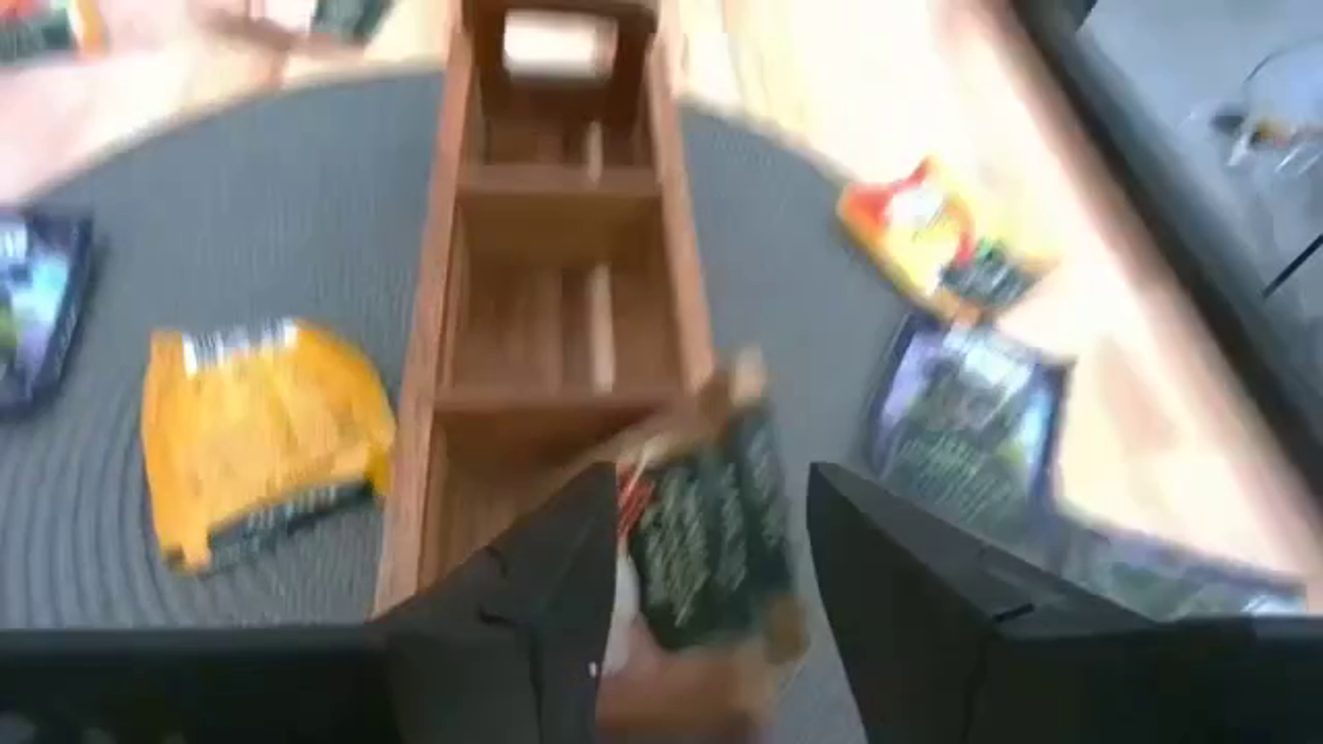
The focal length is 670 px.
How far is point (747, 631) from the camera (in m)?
0.122
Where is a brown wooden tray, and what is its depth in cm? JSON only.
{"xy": [563, 337], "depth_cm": 22.6}
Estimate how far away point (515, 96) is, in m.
0.259
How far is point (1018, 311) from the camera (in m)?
0.270
